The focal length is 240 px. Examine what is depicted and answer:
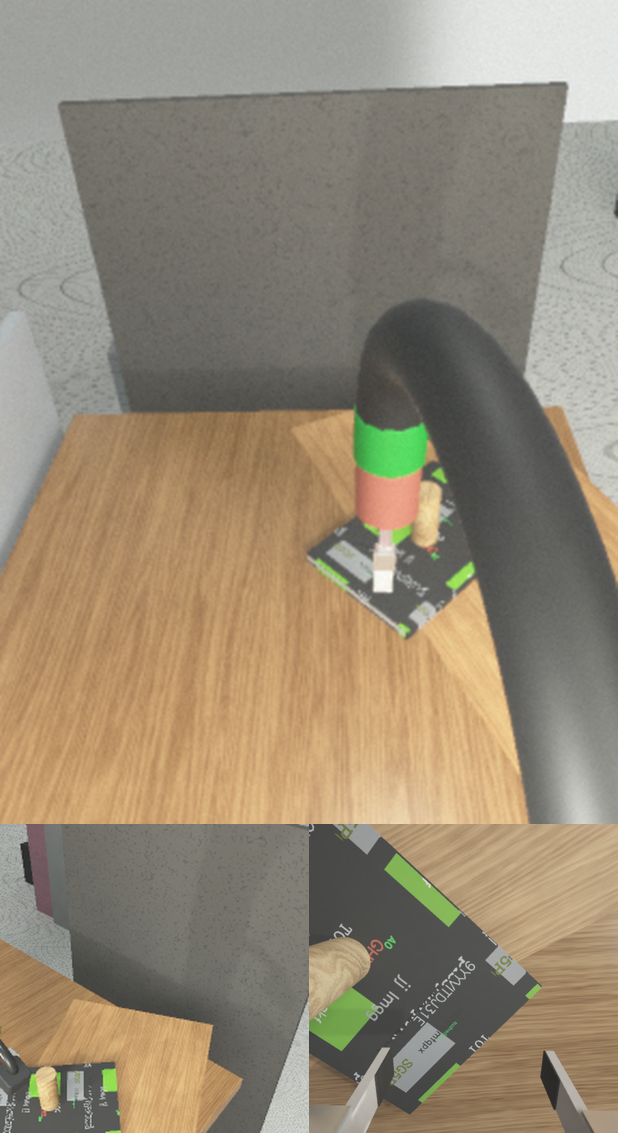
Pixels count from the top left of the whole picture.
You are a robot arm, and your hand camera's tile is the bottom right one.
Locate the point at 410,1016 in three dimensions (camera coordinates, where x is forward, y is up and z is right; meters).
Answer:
(0.171, -0.027, -0.038)

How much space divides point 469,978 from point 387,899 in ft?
0.24

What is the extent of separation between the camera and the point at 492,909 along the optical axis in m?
0.16

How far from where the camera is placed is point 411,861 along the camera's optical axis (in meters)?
0.15

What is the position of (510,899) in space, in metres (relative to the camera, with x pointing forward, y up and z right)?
(0.159, 0.054, 0.031)

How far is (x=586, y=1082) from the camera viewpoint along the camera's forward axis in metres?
0.21

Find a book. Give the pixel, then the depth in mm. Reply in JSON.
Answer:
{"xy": [409, 945], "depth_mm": 155}

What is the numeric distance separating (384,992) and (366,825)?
0.10 metres

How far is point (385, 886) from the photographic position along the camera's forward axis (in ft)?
0.47

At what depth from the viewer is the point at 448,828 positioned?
14.6cm

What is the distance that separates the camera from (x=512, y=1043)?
194mm

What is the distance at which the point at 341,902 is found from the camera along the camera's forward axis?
0.479ft

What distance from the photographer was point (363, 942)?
0.504 feet

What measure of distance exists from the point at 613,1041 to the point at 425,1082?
15.9 cm
